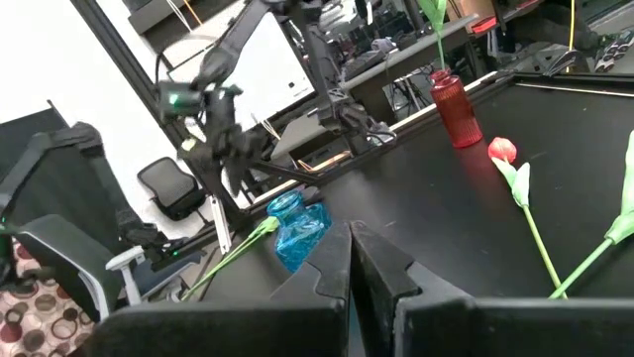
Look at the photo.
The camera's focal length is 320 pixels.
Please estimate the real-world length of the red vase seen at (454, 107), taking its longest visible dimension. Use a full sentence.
From one end to the other, the red vase seen at (454, 107) is roughly 13.6 cm.
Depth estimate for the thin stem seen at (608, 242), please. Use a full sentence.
Measured from the camera, the thin stem seen at (608, 242) is 25.7 cm away.
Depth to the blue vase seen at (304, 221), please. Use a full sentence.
By my estimate, the blue vase seen at (304, 221) is 38.3 cm from the camera.
